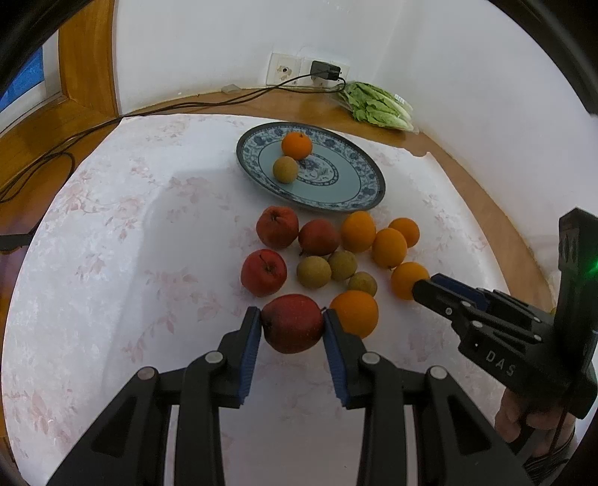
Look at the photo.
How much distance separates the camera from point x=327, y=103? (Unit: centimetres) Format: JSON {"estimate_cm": 43.8}
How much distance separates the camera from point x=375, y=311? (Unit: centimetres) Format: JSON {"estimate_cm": 13.8}
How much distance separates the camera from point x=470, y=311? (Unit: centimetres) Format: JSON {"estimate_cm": 10.2}
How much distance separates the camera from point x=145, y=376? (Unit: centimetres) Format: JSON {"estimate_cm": 6.1}
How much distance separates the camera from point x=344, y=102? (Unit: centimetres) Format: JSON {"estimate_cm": 41.1}
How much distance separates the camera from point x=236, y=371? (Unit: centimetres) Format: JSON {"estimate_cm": 7.2}
